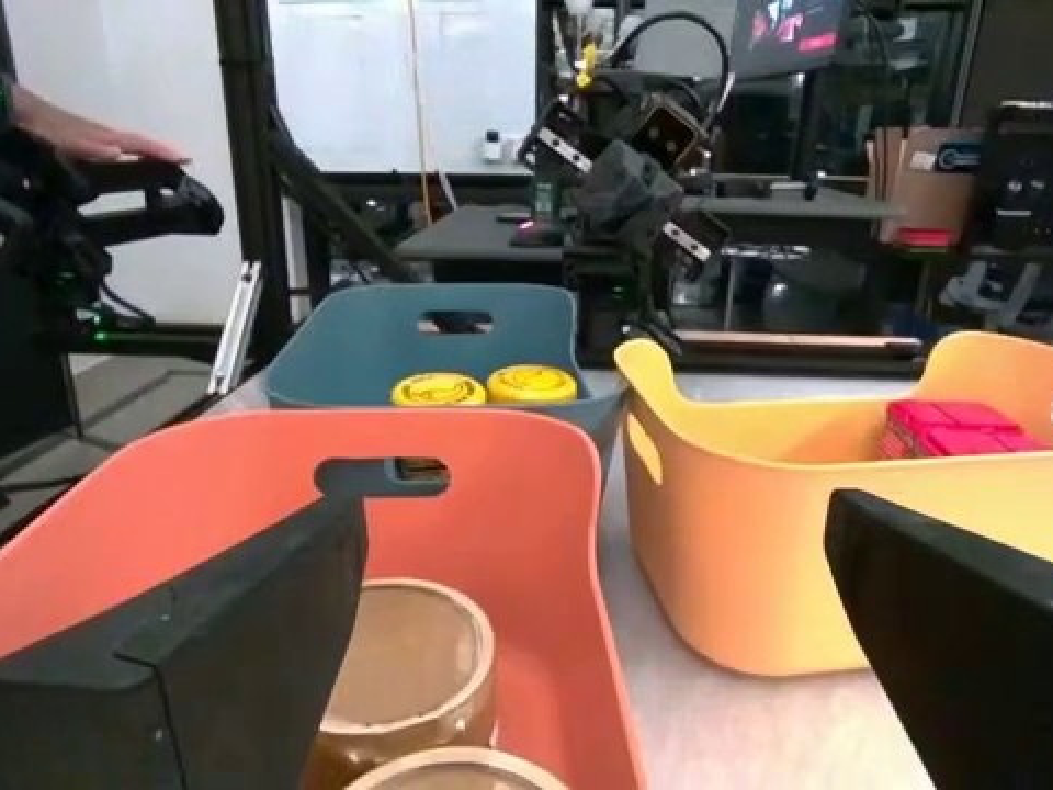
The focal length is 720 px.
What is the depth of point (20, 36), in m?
2.566
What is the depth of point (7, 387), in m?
2.217
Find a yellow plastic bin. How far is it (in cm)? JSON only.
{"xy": [736, 464], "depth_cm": 27.5}
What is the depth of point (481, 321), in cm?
63.3
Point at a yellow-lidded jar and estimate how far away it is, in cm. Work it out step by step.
Pixel: (521, 382)
Opposite edges: (488, 384), (575, 384)
Size in pixels = 575 − 488 = 87 px
True size ≈ 4.8 cm
Distance from the camera = focal length × true size / size in pixels = 720 × 4.8 / 87 = 39.7 cm
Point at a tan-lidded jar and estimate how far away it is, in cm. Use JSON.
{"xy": [415, 687], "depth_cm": 18.0}
